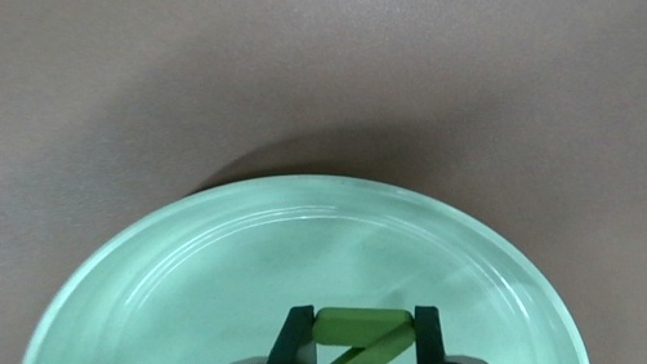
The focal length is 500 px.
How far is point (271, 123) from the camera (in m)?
0.170
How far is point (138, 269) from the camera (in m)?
0.169
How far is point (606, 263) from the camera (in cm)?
18.8
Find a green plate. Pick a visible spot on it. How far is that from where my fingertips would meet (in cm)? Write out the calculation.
Where the fingertips would meet: pixel (363, 333), depth: about 16.4 cm
Green plate: pixel (188, 294), depth: about 17.9 cm
Ahead = object depth - fingertip depth = 17.9 - 16.4 = 1.5 cm
Right of the fingertips: about -6.4 cm
Down from the fingertips: about -0.8 cm
Straight-line distance = sqrt(ahead^2 + right^2 + down^2) = sqrt(1.5^2 + (-6.4)^2 + (-0.8)^2) = 6.6 cm
